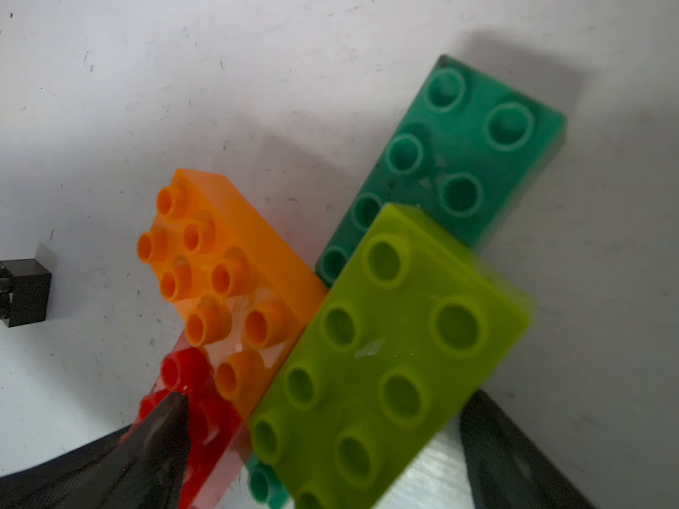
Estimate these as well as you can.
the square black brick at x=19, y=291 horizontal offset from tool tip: 19.5cm left
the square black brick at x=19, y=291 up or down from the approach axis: down
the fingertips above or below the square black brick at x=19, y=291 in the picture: below
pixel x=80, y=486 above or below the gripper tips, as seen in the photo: below
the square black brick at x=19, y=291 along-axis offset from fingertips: 11.4cm
